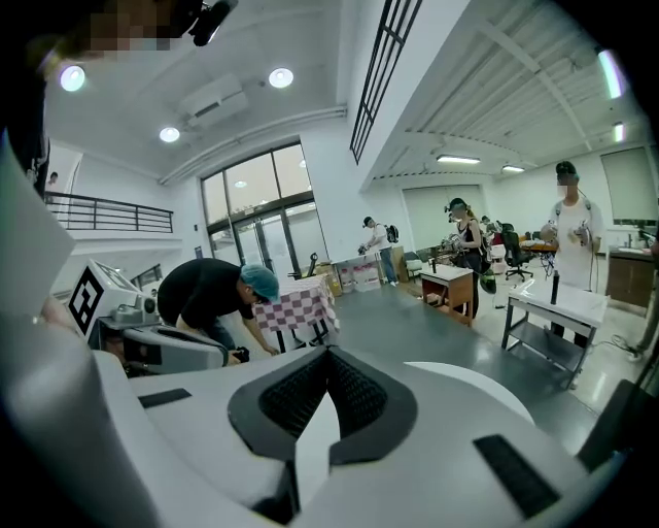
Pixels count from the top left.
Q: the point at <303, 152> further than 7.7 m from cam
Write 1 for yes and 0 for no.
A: 0
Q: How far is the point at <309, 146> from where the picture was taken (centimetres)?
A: About 346.3 cm.
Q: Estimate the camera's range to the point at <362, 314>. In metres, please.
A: About 2.282 m.
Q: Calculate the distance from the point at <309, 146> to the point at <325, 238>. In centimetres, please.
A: About 252.6 cm.
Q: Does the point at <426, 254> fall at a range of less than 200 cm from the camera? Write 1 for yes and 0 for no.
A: 0
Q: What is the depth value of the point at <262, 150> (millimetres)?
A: About 3533 mm.
